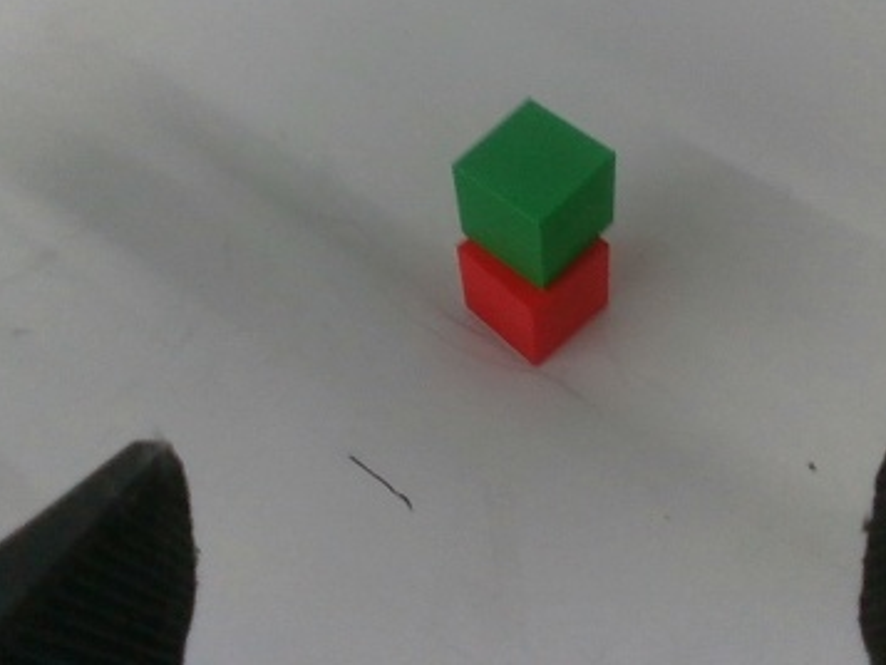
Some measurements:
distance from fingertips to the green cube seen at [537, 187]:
341 mm
